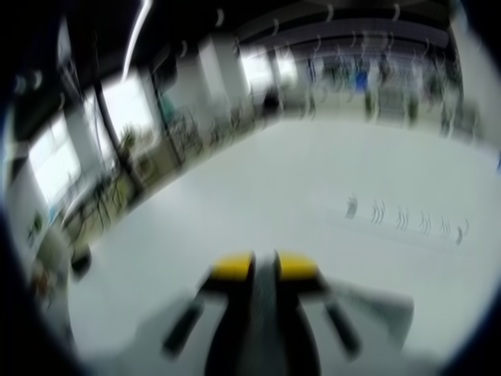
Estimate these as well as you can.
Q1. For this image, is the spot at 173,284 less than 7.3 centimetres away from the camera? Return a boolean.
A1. false

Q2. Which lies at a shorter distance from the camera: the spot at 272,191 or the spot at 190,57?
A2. the spot at 272,191

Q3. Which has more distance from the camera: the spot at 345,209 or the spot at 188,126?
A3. the spot at 188,126

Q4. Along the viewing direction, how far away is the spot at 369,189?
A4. 23.3 centimetres

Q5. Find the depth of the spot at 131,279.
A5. 17.6 centimetres

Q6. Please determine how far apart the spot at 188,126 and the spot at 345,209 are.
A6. 208.8 centimetres

